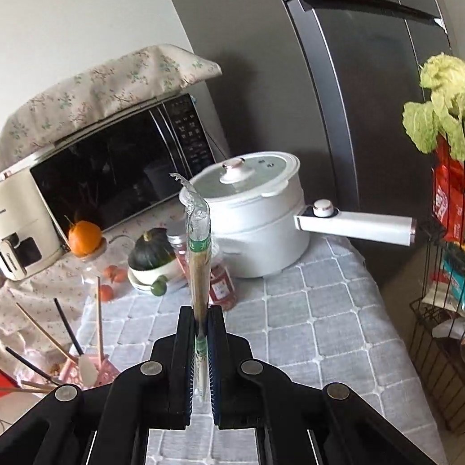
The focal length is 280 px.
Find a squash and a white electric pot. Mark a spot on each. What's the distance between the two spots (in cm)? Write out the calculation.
Squash: at (151, 252), depth ≈ 56.1 cm
White electric pot: at (254, 193), depth ≈ 41.2 cm
Offset in the image plane ≈ 20.5 cm
Depth offset = 56.1 − 41.2 = 14.9 cm
Straight-line distance = √(offset in the image plane² + depth offset²) = √(20.5² + 14.9²) = 25.3 cm
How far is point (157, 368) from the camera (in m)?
0.077
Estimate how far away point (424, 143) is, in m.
0.218
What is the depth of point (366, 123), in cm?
47.0
